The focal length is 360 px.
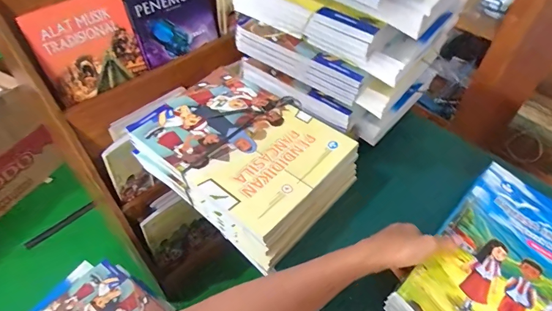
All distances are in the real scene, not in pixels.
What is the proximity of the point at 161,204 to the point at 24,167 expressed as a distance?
0.680 m

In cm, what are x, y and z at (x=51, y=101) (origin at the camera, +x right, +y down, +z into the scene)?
(-51.6, -12.3, 83.1)

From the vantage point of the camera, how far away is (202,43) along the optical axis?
3.264ft

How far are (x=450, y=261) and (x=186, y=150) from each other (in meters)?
0.378

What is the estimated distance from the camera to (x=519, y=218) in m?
0.498

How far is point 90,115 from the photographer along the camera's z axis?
805 millimetres

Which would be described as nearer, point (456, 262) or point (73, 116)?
point (456, 262)

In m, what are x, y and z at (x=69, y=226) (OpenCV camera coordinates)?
(-0.759, 0.260, 1.329)

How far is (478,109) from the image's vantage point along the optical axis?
3.027 feet

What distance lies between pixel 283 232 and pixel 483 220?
0.882ft

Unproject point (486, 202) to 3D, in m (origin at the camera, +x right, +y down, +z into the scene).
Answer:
(0.294, 0.066, 0.503)

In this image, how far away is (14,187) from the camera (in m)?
1.315

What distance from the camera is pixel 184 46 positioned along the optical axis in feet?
3.121

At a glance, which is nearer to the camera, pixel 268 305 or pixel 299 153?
pixel 268 305

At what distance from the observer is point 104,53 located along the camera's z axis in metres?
0.808

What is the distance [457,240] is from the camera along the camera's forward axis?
1.472 ft

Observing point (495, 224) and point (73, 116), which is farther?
point (73, 116)

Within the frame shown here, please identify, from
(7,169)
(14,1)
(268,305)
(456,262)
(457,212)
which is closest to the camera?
(268,305)

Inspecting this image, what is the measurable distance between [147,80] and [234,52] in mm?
260

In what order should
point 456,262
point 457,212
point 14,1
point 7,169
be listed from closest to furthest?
point 456,262
point 457,212
point 14,1
point 7,169

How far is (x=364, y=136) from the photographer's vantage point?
0.585m

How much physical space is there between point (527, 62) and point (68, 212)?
1.510 metres

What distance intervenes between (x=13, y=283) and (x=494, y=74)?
62.08 inches
